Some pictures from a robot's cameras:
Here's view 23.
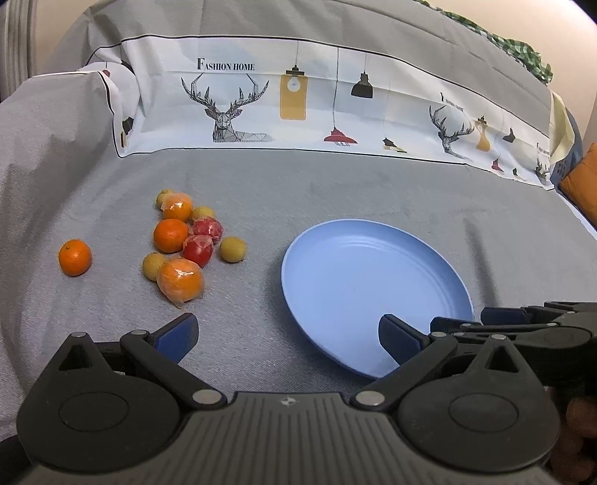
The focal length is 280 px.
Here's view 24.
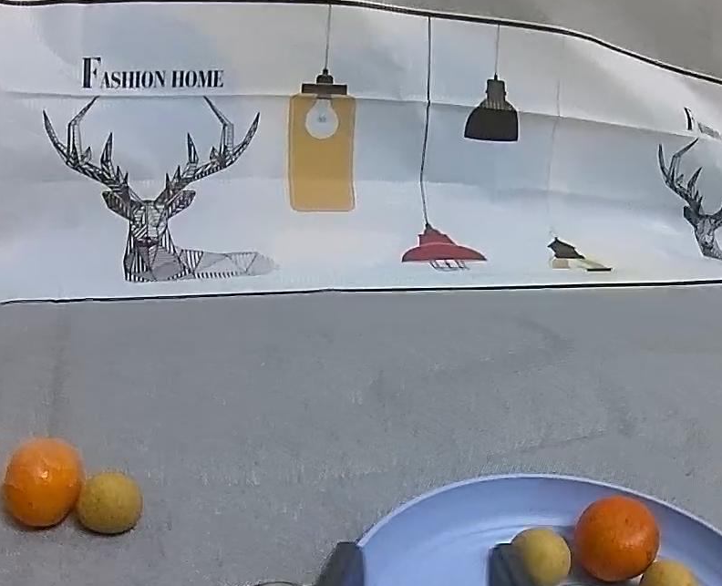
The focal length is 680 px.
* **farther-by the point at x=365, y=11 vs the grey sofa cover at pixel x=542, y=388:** 18 centimeters
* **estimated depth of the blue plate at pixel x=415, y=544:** 26 centimeters
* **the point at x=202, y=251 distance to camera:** 56 centimeters
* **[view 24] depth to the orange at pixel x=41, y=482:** 26 centimeters
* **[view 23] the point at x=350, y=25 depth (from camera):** 49 centimeters
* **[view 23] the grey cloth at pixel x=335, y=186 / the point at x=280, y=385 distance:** 32 centimeters
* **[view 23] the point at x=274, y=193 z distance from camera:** 39 centimeters
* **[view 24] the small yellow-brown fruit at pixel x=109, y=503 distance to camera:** 26 centimeters
